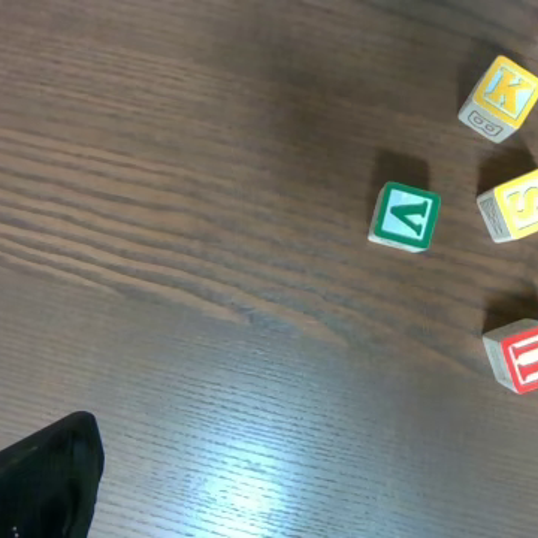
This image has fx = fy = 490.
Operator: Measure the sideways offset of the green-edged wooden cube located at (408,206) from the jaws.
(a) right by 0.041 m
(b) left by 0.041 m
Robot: a
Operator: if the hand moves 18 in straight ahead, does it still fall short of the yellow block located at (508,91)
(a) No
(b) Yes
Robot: a
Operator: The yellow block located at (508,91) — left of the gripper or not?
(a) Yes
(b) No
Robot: b
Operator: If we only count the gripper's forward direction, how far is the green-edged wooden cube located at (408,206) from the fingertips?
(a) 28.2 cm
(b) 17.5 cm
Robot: b
